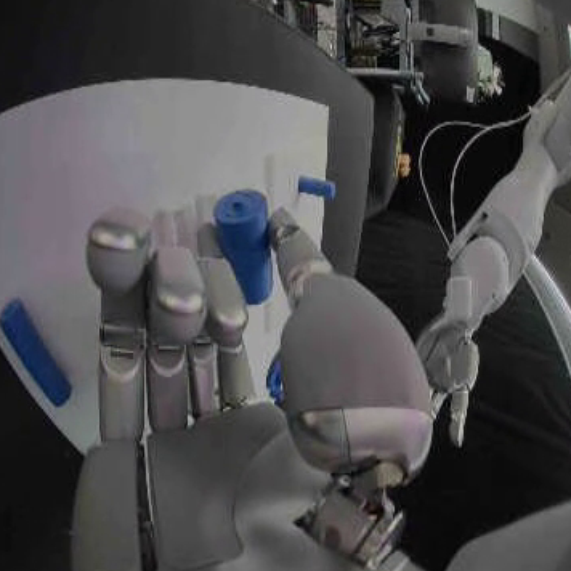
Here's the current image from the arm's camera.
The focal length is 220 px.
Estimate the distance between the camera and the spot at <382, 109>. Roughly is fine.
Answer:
110 cm.
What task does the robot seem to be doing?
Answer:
The robot seems to be picking up or handling a blue cylindrical piece over a white table.
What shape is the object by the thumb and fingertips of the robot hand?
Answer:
Roughly cylindrical
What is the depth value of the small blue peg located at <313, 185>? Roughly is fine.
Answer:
24 cm.
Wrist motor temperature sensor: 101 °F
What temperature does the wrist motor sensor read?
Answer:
The wrist motor sensor reads 101 °F.
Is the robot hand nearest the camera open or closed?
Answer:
Partly closed
